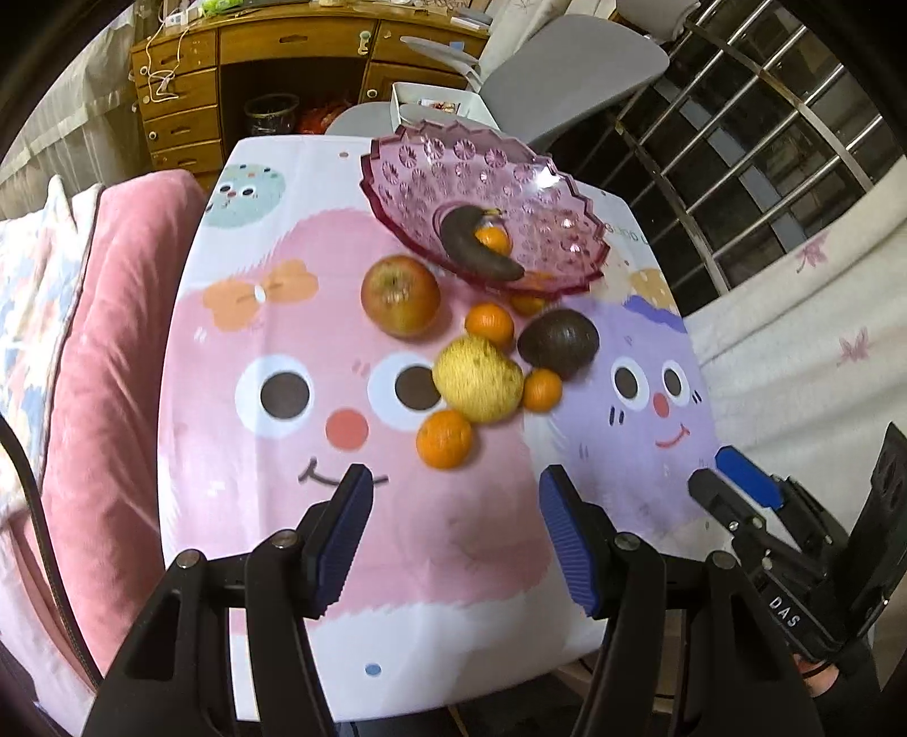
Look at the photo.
<question>How much jaw opening does the dark avocado at column 559, row 341 require?</question>
<answer>6.3 cm.</answer>
<question>9 cm: is the red apple wider than that?</question>
<answer>No.</answer>
<question>How far off is the cartoon-face cloth at column 234, row 303 from whoever took this picture?</question>
<answer>26.6 cm.</answer>
